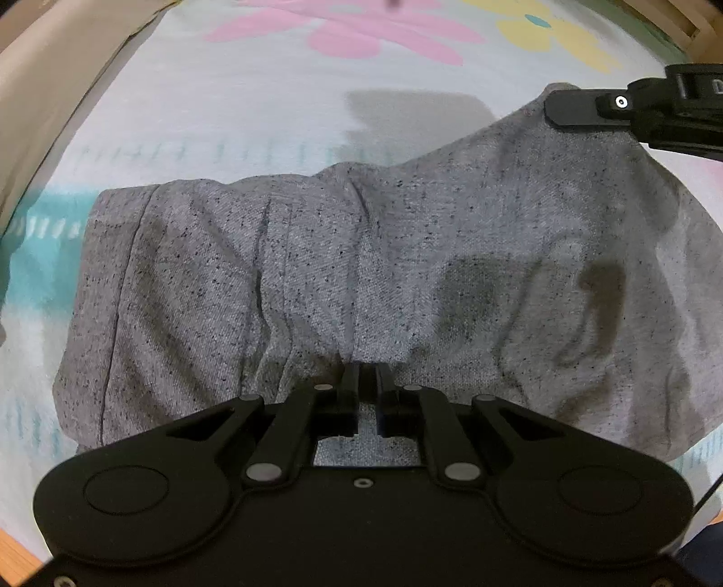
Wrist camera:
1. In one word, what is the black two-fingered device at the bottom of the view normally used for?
Gripping
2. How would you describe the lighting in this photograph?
Fairly bright, with soft shadows
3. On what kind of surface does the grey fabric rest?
It rests on a pale cloth printed with colourful flowers.
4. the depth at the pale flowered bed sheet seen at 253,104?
19.5 centimetres.
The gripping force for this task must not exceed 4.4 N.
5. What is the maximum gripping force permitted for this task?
4.4 N
